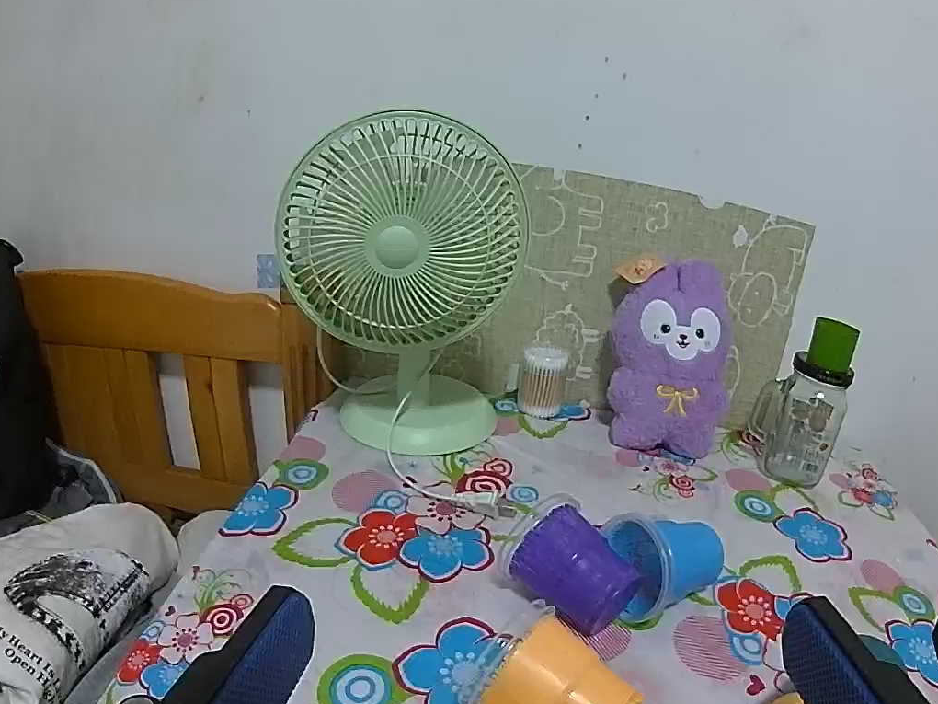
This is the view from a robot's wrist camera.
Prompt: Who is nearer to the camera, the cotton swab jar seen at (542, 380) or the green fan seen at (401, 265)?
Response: That's the green fan.

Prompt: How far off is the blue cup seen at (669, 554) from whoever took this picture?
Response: 36 centimeters.

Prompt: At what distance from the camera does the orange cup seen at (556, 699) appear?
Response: Around 26 centimeters.

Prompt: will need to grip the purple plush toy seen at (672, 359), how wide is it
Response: It's about 13 centimeters across.

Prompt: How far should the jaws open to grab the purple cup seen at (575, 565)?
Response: roughly 8 centimeters

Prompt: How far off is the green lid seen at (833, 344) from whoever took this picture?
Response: Maybe 54 centimeters.

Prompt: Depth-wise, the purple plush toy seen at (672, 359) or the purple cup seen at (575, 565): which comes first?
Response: I'd say the purple cup.

